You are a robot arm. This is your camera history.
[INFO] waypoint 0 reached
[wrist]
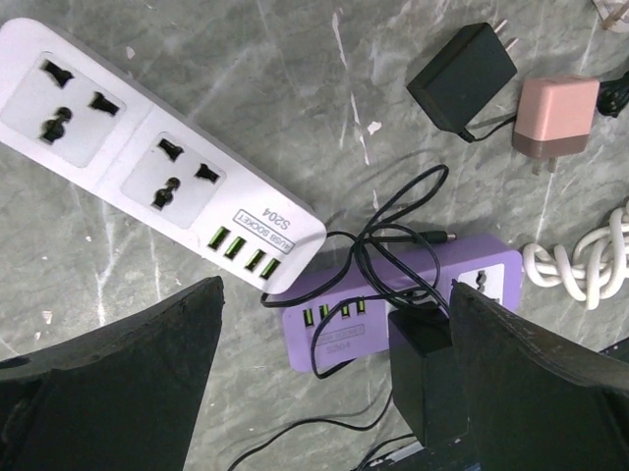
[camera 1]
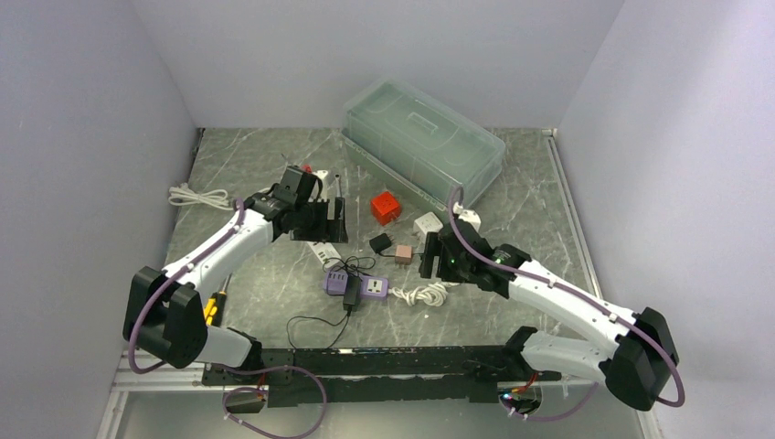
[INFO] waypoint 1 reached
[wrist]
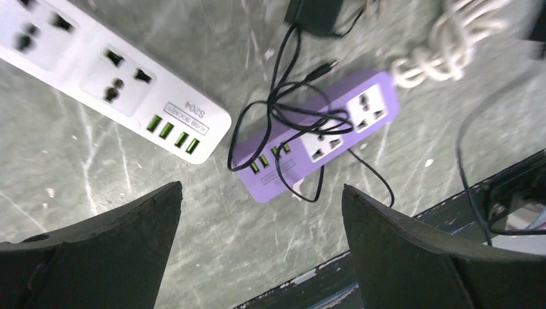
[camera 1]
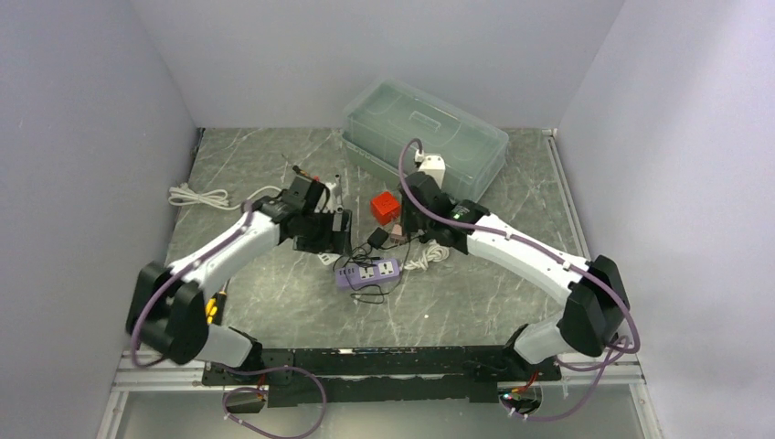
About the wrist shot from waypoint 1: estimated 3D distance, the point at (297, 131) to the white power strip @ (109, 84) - 139 millimetres
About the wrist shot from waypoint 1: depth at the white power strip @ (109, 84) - 177 millimetres
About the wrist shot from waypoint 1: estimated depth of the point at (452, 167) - 360 millimetres
